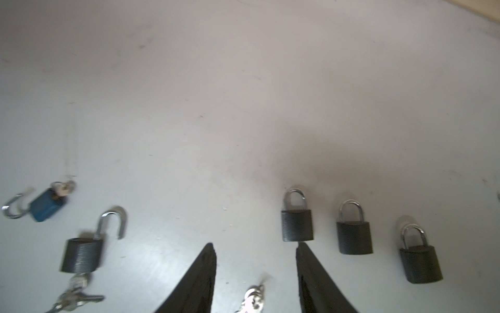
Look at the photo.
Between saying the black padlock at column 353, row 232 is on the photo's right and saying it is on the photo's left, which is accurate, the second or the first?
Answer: the first
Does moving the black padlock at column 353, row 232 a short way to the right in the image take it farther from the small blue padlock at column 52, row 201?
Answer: yes
